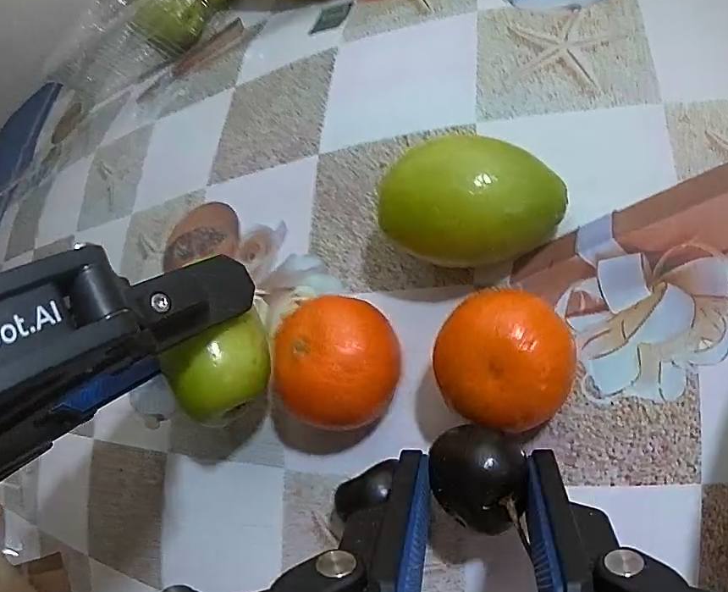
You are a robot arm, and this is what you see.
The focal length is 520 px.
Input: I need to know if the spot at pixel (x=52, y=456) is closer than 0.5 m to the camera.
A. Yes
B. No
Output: A.
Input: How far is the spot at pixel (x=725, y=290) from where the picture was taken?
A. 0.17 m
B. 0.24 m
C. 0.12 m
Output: C.
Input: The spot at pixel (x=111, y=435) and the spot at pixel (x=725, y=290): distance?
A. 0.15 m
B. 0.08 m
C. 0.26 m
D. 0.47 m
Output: C.
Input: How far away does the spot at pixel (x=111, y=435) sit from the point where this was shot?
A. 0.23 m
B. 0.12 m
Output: A.
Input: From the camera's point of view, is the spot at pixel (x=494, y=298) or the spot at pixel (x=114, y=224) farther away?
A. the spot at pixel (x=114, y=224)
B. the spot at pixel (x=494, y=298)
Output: A.
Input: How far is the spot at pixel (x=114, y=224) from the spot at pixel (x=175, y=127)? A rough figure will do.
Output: 0.07 m
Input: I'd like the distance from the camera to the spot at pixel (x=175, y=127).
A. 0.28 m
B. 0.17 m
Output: A.
